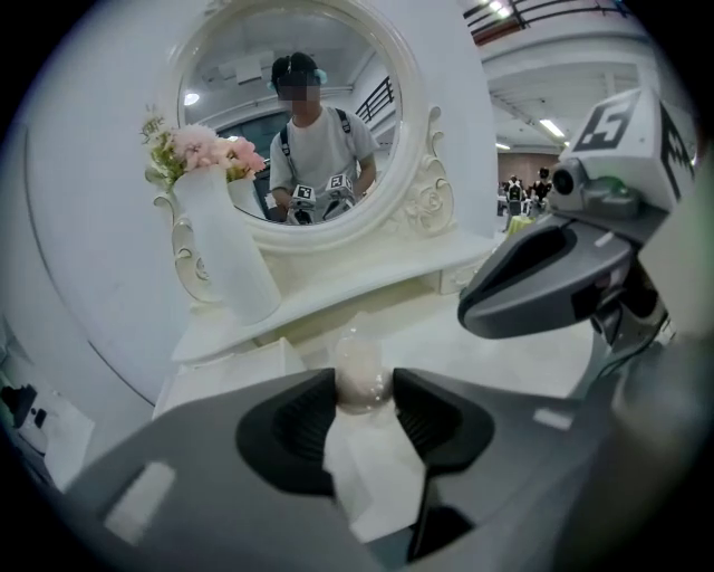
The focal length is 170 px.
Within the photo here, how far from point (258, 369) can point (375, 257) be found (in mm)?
306

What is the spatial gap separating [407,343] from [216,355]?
0.324 m

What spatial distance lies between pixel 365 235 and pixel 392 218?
0.249 ft

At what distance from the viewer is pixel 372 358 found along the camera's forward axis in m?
0.105

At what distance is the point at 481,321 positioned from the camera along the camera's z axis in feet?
0.273

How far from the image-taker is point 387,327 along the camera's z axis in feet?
1.035

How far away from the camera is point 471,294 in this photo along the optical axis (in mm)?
99

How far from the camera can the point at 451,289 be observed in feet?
1.156

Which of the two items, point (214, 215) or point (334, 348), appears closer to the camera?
point (214, 215)

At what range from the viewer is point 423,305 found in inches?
13.69

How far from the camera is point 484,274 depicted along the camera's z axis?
4.08 inches

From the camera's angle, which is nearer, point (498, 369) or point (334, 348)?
point (498, 369)

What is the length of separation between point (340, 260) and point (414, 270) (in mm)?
159

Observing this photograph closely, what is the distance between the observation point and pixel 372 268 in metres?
0.335

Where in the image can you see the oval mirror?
(306,123)

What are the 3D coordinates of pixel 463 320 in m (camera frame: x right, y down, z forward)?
(0.064, 0.022, 0.094)

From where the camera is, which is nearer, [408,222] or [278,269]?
[278,269]

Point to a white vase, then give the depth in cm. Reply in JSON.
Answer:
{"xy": [223, 253], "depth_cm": 19.6}

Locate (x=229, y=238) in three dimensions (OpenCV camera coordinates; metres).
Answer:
(-0.185, -0.066, 0.197)
